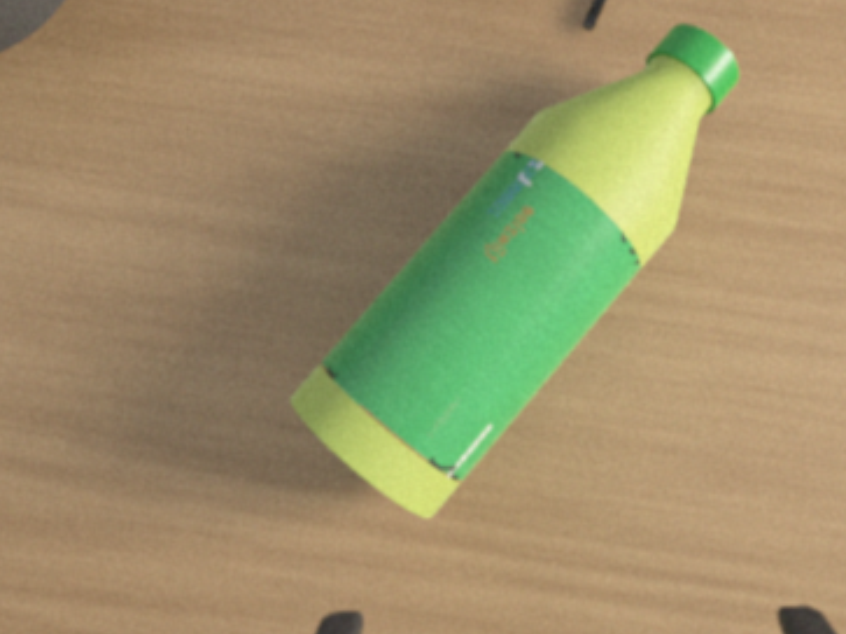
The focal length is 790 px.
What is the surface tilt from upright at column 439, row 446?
53°
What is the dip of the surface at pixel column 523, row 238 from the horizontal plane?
6°
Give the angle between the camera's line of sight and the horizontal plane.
81°
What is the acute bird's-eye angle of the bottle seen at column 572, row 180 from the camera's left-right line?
49°
